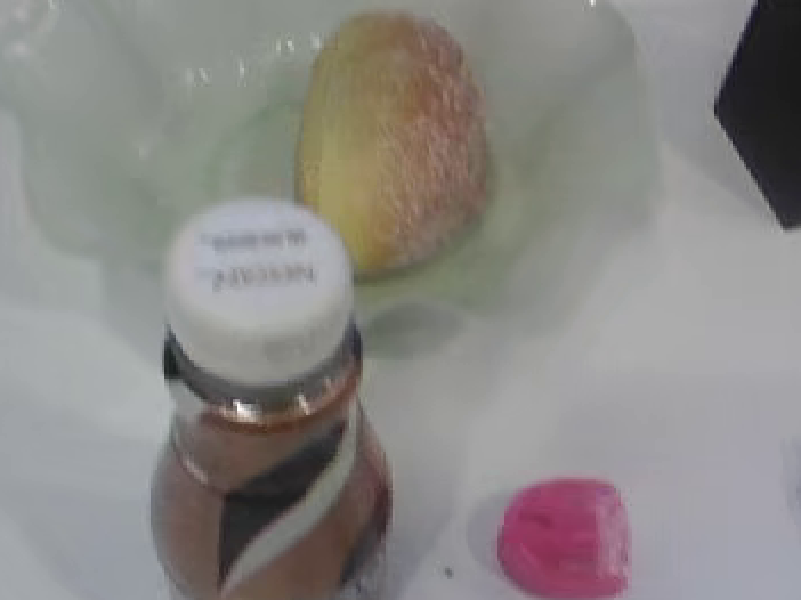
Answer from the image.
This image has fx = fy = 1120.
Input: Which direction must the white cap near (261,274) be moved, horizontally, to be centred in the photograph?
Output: right
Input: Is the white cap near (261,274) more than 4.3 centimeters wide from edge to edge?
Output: no
